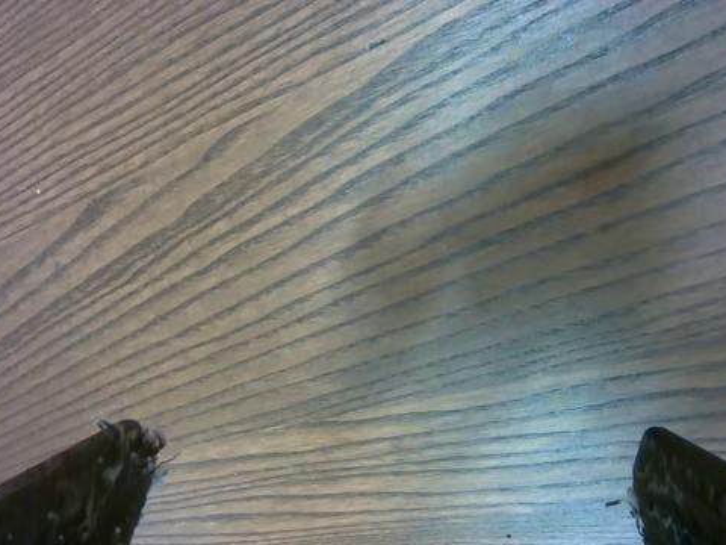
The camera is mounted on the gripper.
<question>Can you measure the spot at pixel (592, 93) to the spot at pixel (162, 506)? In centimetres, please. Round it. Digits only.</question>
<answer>27</answer>
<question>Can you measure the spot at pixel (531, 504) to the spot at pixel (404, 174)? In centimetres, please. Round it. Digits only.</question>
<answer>13</answer>
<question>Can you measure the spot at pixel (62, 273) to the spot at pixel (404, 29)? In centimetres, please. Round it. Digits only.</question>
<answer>19</answer>
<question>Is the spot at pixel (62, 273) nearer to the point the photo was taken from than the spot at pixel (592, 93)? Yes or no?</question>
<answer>No</answer>
